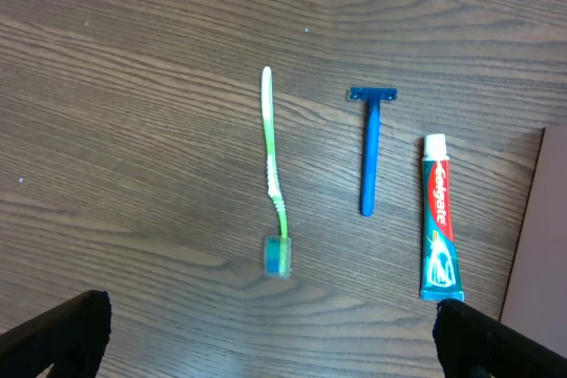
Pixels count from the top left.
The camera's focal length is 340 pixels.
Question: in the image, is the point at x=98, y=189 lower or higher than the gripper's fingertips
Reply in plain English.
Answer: In the image, the point at x=98, y=189 appears higher than the gripper's fingertips.

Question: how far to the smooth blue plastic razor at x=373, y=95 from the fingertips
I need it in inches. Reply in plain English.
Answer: Distance from the fingertips to the smooth blue plastic razor: 9.9 inches.

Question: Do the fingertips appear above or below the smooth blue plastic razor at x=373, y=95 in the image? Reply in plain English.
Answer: The fingertips appear below the smooth blue plastic razor at x=373, y=95 in the image.

